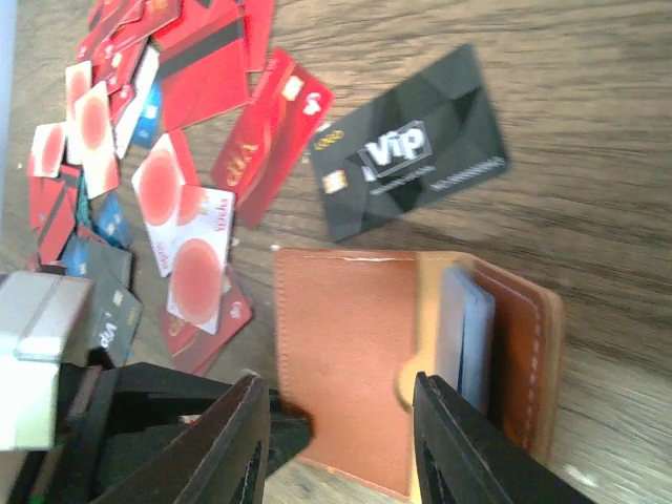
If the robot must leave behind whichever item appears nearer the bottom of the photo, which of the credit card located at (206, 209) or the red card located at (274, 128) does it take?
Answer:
the red card
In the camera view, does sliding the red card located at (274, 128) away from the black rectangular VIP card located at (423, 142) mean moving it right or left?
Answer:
left
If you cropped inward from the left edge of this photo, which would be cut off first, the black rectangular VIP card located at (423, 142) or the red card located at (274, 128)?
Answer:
the red card
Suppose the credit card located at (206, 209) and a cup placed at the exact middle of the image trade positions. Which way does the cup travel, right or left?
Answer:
left
